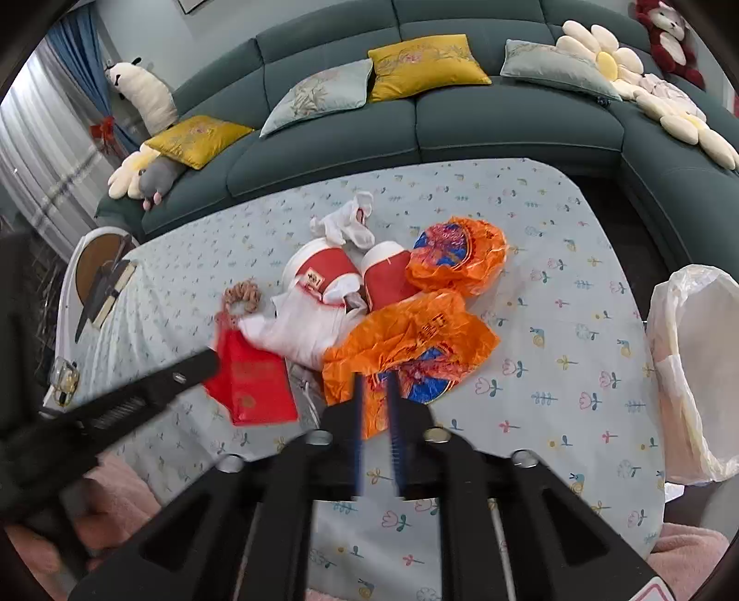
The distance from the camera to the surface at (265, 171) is 85 cm.
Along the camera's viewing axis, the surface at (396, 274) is 27 cm out.
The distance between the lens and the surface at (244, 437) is 25 cm.
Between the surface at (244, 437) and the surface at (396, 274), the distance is 23 cm.
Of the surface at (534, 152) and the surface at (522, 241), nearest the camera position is the surface at (522, 241).
